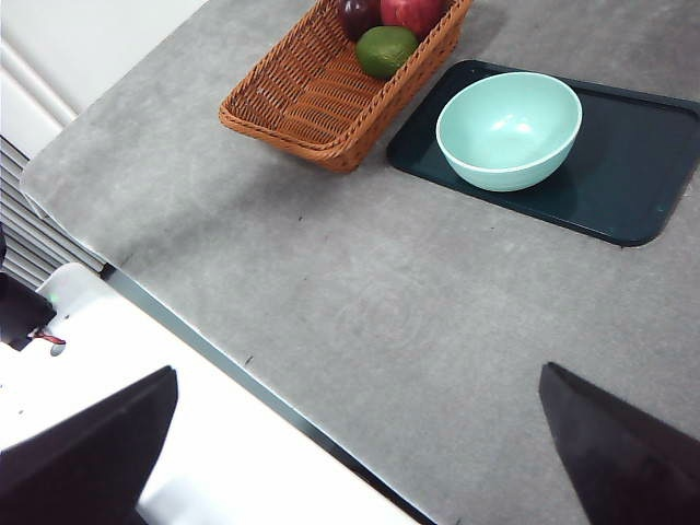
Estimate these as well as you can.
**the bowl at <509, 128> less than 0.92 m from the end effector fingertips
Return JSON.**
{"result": true}

